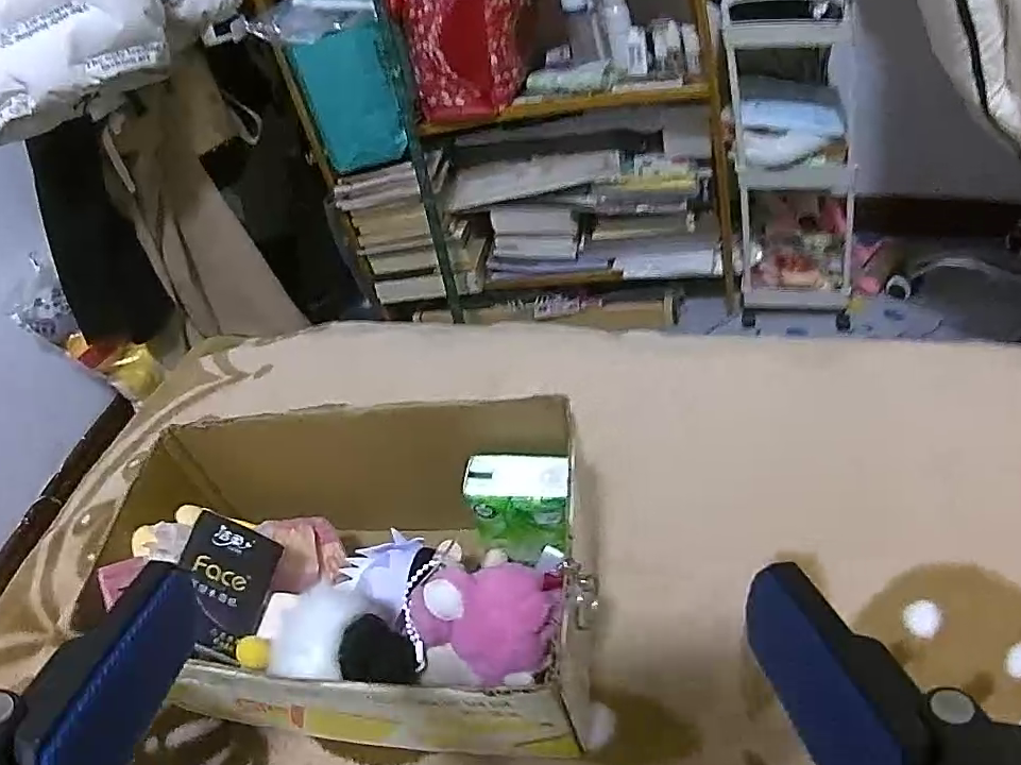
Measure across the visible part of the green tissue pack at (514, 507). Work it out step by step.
Actual span ≈ 4.8 cm
Opposite edges: (469, 507), (568, 509)
Apparent span = √((568 - 469)² + (509 - 507)²) = 99 px
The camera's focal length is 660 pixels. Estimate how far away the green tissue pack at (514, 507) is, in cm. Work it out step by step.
Distance from the camera = focal length × actual span / apparent span = 660 × 4.8 / 99 = 32.0 cm
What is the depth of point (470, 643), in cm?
23.8
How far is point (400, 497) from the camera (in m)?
0.380
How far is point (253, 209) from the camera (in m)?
1.182
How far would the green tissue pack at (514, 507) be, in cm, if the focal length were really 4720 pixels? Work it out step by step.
Distance from the camera = focal length × actual span / apparent span = 4720 × 4.8 / 99 = 228.8 cm
